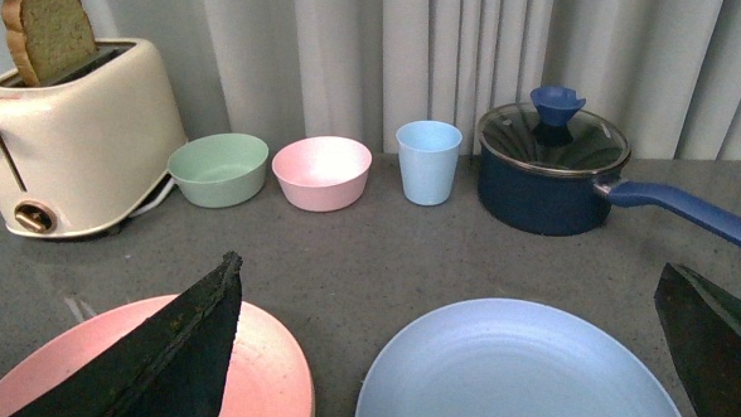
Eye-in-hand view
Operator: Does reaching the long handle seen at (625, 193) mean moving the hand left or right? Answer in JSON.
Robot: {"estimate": "right"}
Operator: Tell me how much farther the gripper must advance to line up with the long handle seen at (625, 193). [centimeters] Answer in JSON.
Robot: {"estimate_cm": 34.0}
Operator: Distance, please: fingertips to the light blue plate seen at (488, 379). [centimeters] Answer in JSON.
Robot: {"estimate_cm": 33.1}
